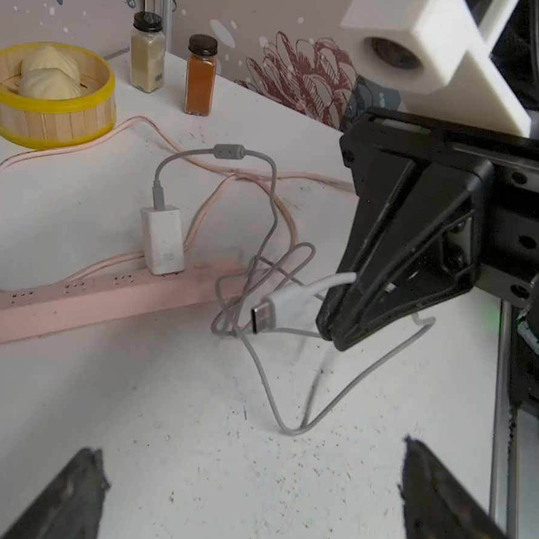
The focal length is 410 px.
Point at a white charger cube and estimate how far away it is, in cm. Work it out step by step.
Position in the image: (159, 221)
Edges: (160, 209), (165, 273)
Span in pixels = √((165 − 160)² + (273 − 209)²) = 64 px
True span ≈ 5.7 cm
Distance from the camera = focal length × true span / span in pixels = 410 × 5.7 / 64 = 36.5 cm
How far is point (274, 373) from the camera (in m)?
0.382
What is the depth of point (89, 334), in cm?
37.5
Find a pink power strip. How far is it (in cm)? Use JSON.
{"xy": [17, 315], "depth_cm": 33.7}
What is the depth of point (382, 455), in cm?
35.0
